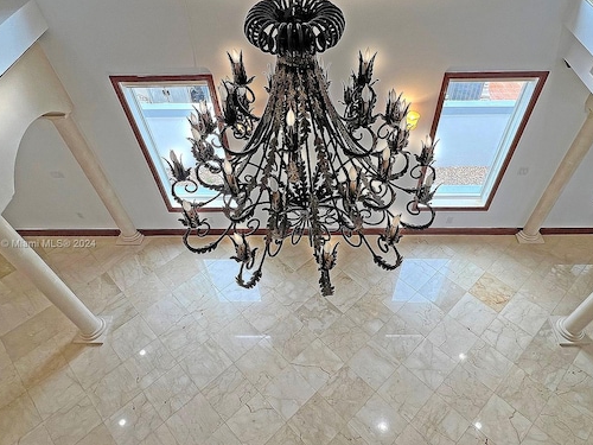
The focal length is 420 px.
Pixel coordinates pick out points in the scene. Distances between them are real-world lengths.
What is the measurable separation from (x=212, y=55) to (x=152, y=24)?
0.57 m

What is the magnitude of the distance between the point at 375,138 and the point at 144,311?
4016 mm

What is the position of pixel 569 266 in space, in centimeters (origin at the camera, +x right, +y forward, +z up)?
(356, 529, -57)

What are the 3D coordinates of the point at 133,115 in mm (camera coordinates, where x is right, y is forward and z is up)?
(-1769, 4839, 1156)

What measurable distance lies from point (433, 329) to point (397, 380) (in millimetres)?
798

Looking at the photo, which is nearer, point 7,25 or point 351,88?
point 351,88

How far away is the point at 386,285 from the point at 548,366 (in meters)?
1.98

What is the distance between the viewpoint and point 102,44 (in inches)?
165

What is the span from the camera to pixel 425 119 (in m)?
4.65

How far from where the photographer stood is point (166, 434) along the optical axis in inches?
162

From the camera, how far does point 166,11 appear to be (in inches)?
155

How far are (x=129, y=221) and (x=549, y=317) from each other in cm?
546

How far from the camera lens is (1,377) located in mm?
4686

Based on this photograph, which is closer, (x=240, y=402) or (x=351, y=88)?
(x=351, y=88)

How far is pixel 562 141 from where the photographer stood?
15.5 feet

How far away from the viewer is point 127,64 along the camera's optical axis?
14.3 ft

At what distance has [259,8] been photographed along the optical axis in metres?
1.95

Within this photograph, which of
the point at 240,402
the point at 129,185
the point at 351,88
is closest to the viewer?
the point at 351,88

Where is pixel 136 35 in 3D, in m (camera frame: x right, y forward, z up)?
(-1.46, 4.11, 1.72)

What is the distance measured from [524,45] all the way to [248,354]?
4199 millimetres

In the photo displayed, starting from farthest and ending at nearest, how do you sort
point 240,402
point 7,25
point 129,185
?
point 129,185
point 240,402
point 7,25

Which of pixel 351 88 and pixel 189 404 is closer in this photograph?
pixel 351 88

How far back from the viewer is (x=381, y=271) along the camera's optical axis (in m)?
5.44
